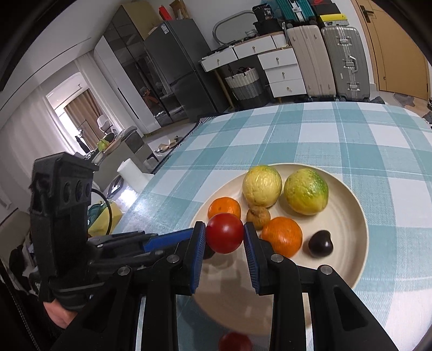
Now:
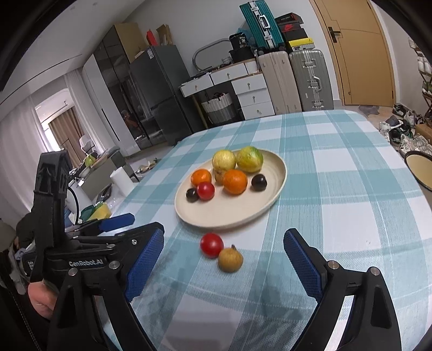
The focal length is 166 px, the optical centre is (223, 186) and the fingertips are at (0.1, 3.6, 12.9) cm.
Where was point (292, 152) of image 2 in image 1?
[361, 175]
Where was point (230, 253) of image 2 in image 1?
out of view
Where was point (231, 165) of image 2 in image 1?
[275, 197]
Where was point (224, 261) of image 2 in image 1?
out of view
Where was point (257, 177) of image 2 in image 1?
[319, 237]
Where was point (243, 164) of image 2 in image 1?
[297, 205]
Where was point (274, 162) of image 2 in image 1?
[339, 196]
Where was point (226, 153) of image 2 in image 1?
[266, 176]
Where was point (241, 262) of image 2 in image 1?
out of view
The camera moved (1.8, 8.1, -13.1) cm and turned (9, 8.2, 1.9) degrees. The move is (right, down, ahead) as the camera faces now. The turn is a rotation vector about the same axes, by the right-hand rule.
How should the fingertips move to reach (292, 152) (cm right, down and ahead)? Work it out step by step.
Match in image 1: (361, 175)
Lens distortion: large, but it mostly cancels out here
Without the rotation = (361, 175) rotated by (-9, -8.2, -1.9) degrees = (325, 197)
Parallax in y = 197 - 152 = 45 px
Pixels from centre = 197 - 186 = 11 px
Depth = (focal length · move down - pixels from centre · move ahead) / parallax = (166 · 8.1 - 11 · (-13.1)) / 45 = (1344.6 - (-144.1)) / 45 = 1488.7 / 45 = 33.1 cm
Right of the camera ≈ 14.8 cm
Down from the camera ≈ -7.4 cm
Offset = (right, down, depth) - fingertips = (14.8, -7.4, 33.1) - (0.1, 3.6, 12.9) = (14.7, -11.0, 20.2) cm
If I closed now, would that point be between the fingertips? no
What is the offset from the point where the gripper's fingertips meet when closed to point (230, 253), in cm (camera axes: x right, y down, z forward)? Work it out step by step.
Match in image 1: out of view, so can't triangulate
Depth by eye ≈ 17.2 cm
Right of the camera ≈ 0.7 cm
Down from the camera ≈ 7.3 cm
Offset = (right, down, depth) - fingertips = (0.7, 7.3, 17.2) - (0.1, 3.6, 12.9) = (0.6, 3.7, 4.3) cm
If I closed now, would that point be between the fingertips? no
